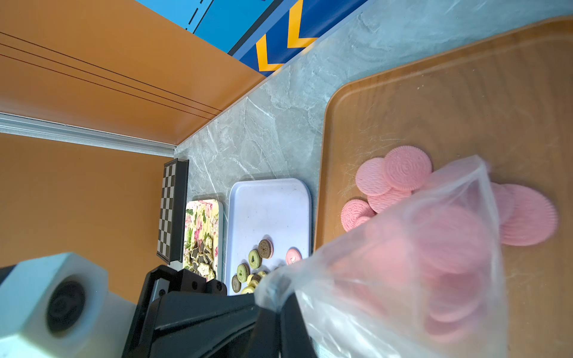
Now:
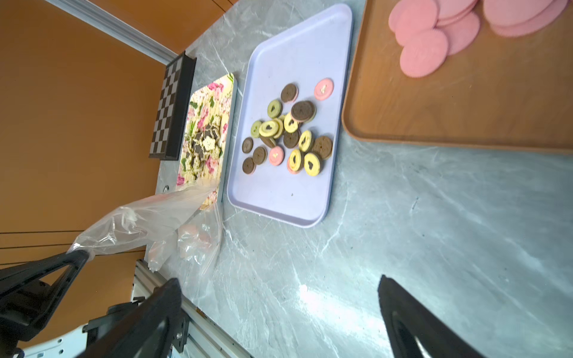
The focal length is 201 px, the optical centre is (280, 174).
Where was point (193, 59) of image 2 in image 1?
[186, 162]
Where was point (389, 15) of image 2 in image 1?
[342, 210]
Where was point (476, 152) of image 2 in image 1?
out of view
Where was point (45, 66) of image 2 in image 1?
[58, 197]
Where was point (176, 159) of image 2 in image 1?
[180, 261]
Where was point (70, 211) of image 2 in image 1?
hidden
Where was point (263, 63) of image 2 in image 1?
[241, 199]
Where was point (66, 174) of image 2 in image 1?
hidden
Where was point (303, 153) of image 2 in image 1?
hidden
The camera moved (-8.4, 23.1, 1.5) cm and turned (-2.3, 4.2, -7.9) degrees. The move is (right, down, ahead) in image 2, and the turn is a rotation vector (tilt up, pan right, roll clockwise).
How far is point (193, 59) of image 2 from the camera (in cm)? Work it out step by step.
In image 1: (186, 162)
Lens distortion: small, but non-square pixels can throw off triangulation
Estimated depth ≈ 64.7 cm
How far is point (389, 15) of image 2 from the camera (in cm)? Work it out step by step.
In image 1: (342, 210)
Lens distortion: small, but non-square pixels can throw off triangulation
Estimated depth ≈ 25.5 cm
